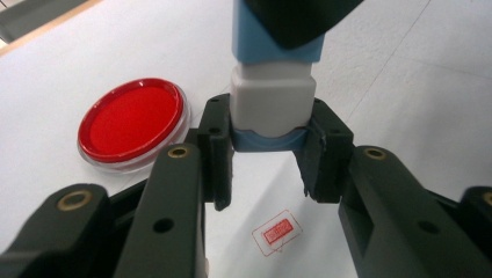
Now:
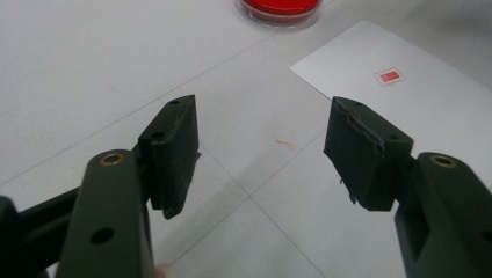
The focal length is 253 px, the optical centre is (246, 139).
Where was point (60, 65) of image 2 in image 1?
out of view
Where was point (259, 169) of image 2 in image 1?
out of view
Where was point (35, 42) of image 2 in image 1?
out of view
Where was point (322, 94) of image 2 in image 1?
out of view
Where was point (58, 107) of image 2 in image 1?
out of view
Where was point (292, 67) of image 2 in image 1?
hidden
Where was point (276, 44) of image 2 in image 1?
hidden
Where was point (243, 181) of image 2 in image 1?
out of view
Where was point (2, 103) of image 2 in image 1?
out of view
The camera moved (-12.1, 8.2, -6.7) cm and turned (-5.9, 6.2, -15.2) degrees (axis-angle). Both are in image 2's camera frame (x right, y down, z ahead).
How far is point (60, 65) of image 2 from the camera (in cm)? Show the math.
Same point in image 1: out of view, so can't triangulate
Estimated depth ≈ 18.2 cm
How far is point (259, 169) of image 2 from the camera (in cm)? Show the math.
Same point in image 1: out of view, so can't triangulate
Estimated depth ≈ 14.9 cm
